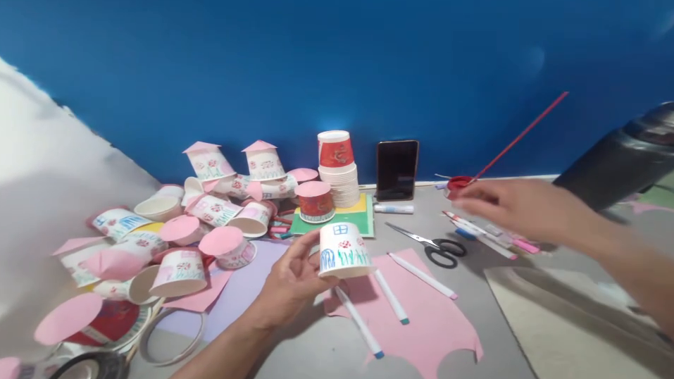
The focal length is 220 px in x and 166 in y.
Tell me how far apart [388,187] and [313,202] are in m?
0.22

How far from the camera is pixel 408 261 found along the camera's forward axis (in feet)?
1.19

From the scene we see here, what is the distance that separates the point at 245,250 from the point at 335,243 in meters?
0.20

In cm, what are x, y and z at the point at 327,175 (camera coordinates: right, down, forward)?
(-1.7, -3.4, 41.5)

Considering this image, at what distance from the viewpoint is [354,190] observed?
449 mm

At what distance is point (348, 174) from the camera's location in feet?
1.38

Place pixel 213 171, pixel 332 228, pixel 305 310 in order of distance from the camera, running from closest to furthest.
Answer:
pixel 332 228 < pixel 305 310 < pixel 213 171

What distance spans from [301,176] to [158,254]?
11.53 inches

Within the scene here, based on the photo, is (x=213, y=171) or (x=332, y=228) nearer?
(x=332, y=228)

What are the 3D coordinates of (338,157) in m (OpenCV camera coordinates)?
(0.003, -0.072, 0.386)

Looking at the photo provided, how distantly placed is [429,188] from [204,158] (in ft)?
1.49

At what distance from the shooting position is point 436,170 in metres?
0.53

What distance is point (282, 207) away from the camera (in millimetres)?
487

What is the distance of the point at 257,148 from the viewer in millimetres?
391

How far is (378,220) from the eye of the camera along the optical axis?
17.58 inches

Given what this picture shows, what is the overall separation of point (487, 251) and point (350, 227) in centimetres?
25.4

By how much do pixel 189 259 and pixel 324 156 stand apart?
309mm

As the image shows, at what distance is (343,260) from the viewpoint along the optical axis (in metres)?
0.24

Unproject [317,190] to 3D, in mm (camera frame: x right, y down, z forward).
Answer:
(-34, 3, 394)

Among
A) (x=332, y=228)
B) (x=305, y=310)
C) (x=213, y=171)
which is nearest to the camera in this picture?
(x=332, y=228)

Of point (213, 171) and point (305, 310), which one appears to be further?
point (213, 171)

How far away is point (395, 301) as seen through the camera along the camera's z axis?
310 millimetres
